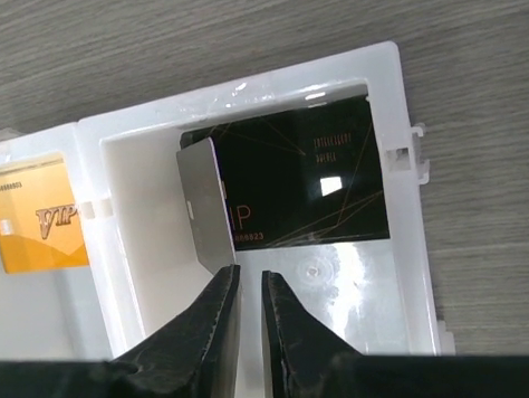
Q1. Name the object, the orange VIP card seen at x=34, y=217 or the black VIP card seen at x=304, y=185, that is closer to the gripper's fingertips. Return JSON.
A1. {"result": "black VIP card"}

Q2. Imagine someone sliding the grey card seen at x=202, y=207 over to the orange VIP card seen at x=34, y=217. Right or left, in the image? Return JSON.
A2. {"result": "left"}

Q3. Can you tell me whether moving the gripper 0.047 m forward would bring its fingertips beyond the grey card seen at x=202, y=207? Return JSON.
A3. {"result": false}

